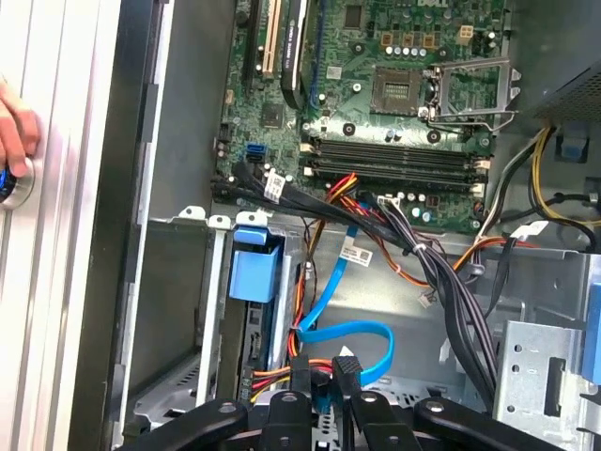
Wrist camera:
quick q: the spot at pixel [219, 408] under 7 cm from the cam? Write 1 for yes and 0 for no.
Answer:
0
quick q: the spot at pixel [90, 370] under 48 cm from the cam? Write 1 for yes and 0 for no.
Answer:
1
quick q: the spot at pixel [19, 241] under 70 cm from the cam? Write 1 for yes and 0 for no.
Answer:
1
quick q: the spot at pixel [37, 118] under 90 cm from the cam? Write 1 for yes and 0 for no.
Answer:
1
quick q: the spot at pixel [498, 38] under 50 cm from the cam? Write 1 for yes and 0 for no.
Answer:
1
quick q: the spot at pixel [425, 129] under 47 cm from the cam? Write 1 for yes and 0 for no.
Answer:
1
